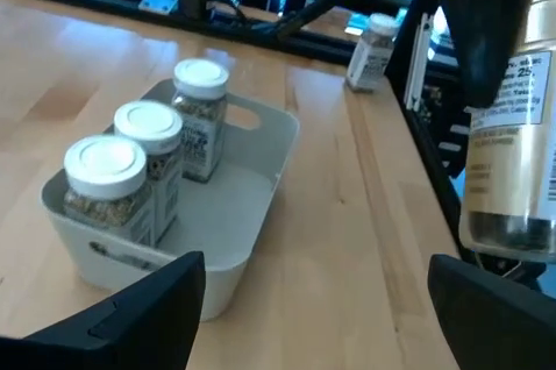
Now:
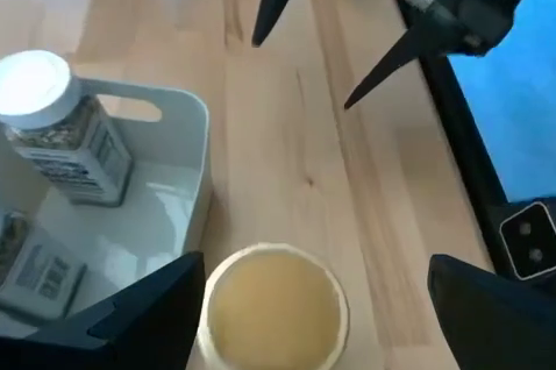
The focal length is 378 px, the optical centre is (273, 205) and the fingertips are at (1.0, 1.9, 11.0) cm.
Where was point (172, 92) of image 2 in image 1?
[275, 110]
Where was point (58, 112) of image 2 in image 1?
[214, 94]
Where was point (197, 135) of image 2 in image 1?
[283, 143]
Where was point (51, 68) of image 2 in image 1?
[218, 69]
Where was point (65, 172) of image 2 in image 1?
[191, 140]
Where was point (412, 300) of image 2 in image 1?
[412, 285]
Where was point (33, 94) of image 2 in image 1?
[205, 79]
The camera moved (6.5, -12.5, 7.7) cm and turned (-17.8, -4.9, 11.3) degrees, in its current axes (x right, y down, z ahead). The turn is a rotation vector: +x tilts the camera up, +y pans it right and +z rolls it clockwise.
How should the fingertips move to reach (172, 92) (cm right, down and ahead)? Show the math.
Same point in image 1: (275, 110)
Lens distortion: small
Corrected for the turn = (275, 110) rotated by (17.8, 4.9, -11.3) degrees = (276, -32)
Parallax in y = -32 - 92 = -124 px
Pixels from centre = -32 - 205 = -237 px
Depth = (focal length * move down - pixels from centre * move ahead) / parallax = (378 * (-12.5) - (-237) * 7.7) / (-124) = (-4725 - (-1824.9)) / (-124) = -2900.1 / (-124) = 23.4 cm
Right of the camera = (x - centre x) * depth / focal length = (172 - 273) * 23.4 / 378 = -6.3 cm
Down from the camera = (y - centre y) * depth / focal length = (92 - 205) * 23.4 / 378 = -7.0 cm
From the fingertips = (right, down, depth) - fingertips = (-6.3, -7.0, 23.4) - (1.0, 1.9, 11.0) = (-7.3, -8.9, 12.4) cm
Would closing now pinch that exact spot? no
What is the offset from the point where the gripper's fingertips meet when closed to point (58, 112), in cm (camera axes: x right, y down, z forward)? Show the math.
Same point in image 1: (214, 94)
Lens distortion: small
Corrected for the turn = (214, 94) rotated by (17.8, 4.9, -11.3) degrees = (204, -35)
Parallax in y = -35 - 112 = -147 px
Pixels from centre = -35 - 205 = -240 px
Depth = (focal length * move down - pixels from centre * move ahead) / parallax = (378 * (-12.5) - (-240) * 7.7) / (-147) = (-4725 - (-1848)) / (-147) = -2877 / (-147) = 19.6 cm
Right of the camera = (x - centre x) * depth / focal length = (58 - 273) * 19.6 / 378 = -11.1 cm
Down from the camera = (y - centre y) * depth / focal length = (112 - 205) * 19.6 / 378 = -4.8 cm
From the fingertips = (right, down, depth) - fingertips = (-11.1, -4.8, 19.6) - (1.0, 1.9, 11.0) = (-12.1, -6.7, 8.6) cm
Would closing now pinch that exact spot? no
